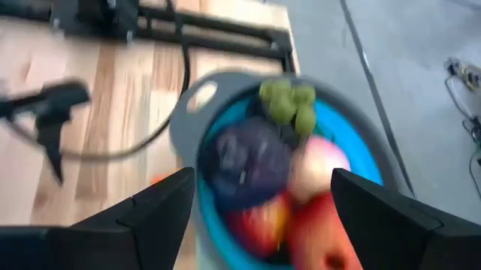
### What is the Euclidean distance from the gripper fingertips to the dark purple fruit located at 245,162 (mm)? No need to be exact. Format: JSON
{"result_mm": 63}

